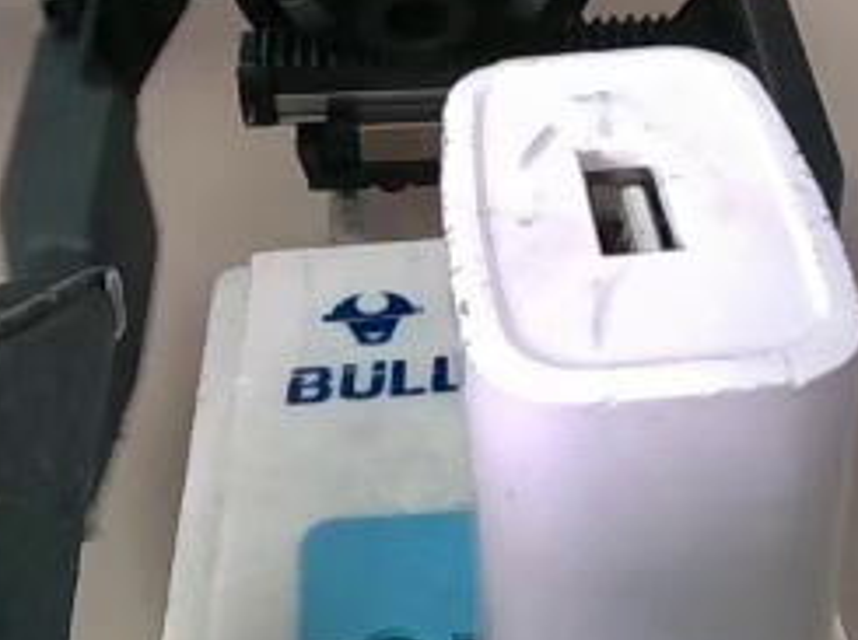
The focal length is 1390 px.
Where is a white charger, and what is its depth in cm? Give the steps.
Location: (663, 326)
Edge pixels: (478, 480), (848, 450)
Span in pixels = sqrt((848 - 478)^2 + (480 - 450)^2) = 371 px
True span ≈ 2.5 cm
Depth = focal length * true span / span in pixels = 1390 * 2.5 / 371 = 9.4 cm
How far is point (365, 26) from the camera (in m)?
0.197
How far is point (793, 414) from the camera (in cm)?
8.9
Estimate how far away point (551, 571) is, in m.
0.096
